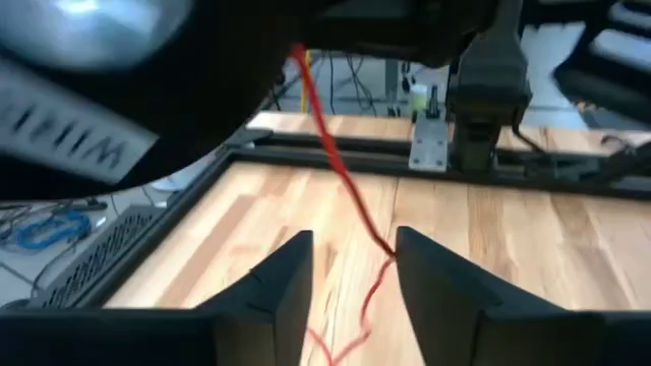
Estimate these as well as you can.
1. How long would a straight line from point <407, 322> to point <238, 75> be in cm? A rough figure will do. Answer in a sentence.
distance from point <407, 322> to point <238, 75> is roughly 28 cm
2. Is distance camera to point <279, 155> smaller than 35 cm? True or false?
False.
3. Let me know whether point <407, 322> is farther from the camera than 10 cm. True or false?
True.
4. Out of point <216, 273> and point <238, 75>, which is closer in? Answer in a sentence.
Between point <216, 273> and point <238, 75>, the lens is nearest to point <238, 75>.
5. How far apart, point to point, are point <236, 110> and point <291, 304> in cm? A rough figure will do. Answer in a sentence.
As the crow flies, point <236, 110> to point <291, 304> is 5 cm.
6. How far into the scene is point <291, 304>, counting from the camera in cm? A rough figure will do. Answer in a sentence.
The camera sees point <291, 304> at a depth of 7 cm.
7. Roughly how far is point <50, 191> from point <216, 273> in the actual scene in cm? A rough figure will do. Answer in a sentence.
The distance separating point <50, 191> and point <216, 273> is roughly 30 cm.
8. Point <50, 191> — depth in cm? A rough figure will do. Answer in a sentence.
In camera coordinates, point <50, 191> has a depth of 8 cm.
